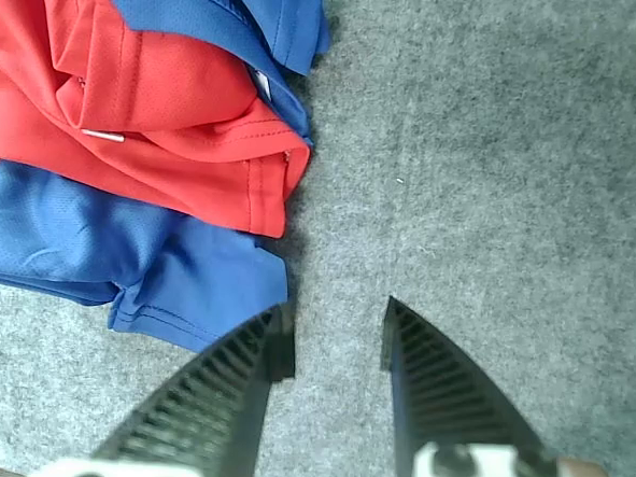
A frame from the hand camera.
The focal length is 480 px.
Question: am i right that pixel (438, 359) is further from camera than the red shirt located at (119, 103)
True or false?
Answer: false

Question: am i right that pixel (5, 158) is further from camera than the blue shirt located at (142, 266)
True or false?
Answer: false

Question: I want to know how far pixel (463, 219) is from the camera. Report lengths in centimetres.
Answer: about 23.8 centimeters

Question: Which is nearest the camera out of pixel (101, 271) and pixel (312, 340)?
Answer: pixel (101, 271)

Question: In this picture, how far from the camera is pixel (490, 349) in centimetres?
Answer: about 24.5 centimeters

